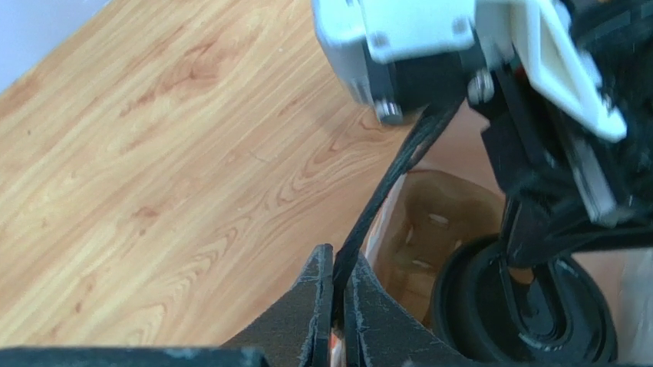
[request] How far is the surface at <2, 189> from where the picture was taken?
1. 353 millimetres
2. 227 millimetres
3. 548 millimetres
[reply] 3
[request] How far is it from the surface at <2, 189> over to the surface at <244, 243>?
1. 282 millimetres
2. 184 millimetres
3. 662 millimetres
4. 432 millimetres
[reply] 1
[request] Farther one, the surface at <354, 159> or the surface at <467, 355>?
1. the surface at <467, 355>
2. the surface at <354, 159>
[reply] 2
